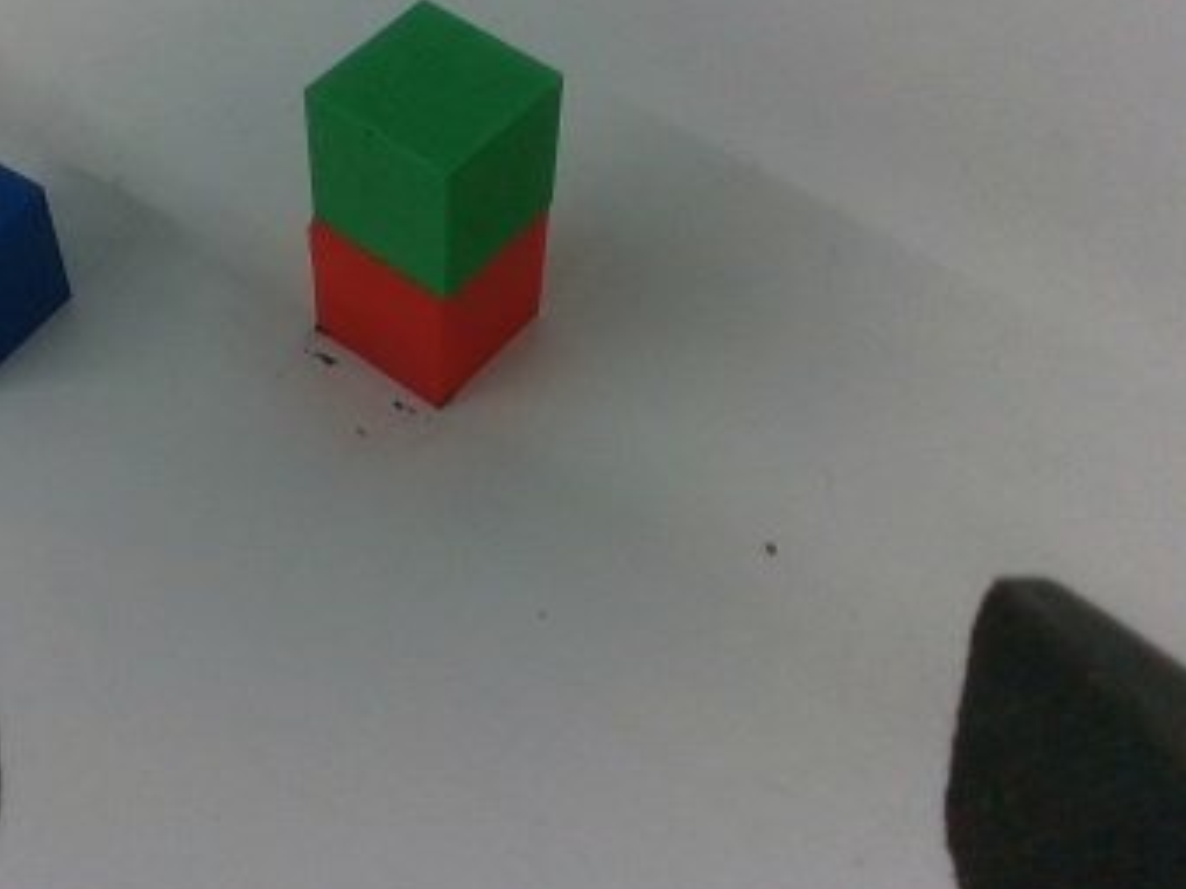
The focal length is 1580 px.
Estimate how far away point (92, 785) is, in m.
0.40
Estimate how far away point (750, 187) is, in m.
0.54
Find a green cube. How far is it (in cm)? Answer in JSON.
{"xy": [432, 117], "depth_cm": 40.7}
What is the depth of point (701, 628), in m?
0.43
